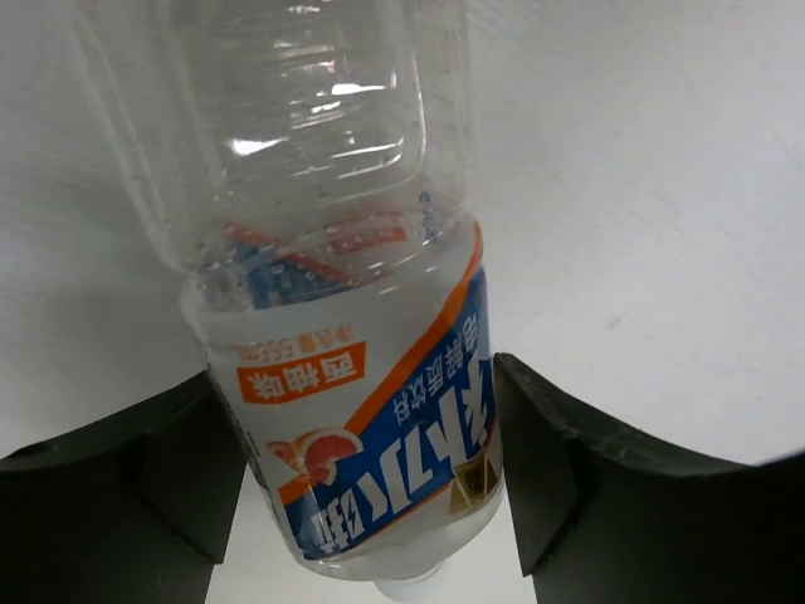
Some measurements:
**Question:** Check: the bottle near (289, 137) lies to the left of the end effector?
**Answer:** Yep.

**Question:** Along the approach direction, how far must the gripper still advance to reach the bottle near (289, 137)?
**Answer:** 0.040 meters.

